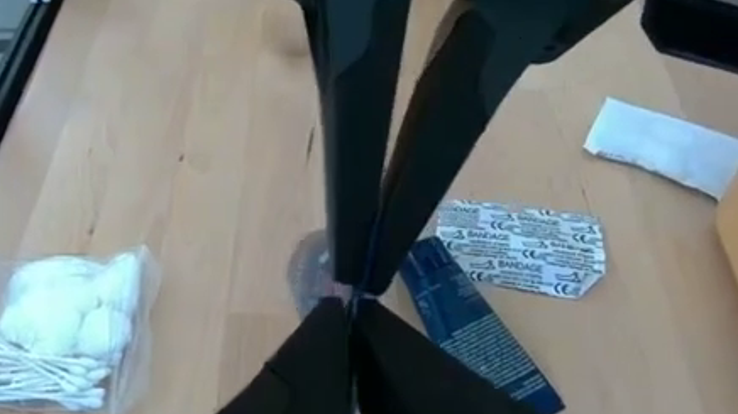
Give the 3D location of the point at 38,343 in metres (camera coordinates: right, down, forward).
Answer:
(-0.173, 0.071, 0.266)

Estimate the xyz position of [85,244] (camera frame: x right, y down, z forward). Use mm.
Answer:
(-177, 23, 324)

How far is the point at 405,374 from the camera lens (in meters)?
0.074

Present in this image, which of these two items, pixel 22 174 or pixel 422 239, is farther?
pixel 22 174

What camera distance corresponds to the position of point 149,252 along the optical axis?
1.022 ft

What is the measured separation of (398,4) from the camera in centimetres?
10.0

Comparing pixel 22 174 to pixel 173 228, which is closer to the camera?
pixel 173 228

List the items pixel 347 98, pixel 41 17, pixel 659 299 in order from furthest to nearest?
1. pixel 41 17
2. pixel 659 299
3. pixel 347 98

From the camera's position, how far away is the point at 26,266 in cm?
29.2

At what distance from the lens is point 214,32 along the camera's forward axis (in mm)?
435

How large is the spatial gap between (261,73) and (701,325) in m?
0.314

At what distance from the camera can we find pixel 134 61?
0.419 m

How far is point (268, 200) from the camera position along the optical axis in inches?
13.42

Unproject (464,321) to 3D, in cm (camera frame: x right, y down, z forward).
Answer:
(4.6, 5.6, 27.3)

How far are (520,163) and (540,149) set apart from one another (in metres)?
0.017

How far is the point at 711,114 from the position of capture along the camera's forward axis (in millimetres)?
373

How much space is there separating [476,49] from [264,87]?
316 millimetres

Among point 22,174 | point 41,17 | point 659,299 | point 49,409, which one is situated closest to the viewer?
point 49,409

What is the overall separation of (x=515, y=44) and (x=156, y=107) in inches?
13.48

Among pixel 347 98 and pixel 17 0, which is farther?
pixel 17 0

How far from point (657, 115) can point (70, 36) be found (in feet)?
1.459

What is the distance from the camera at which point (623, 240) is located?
0.322 meters

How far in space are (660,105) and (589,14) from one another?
0.297 metres
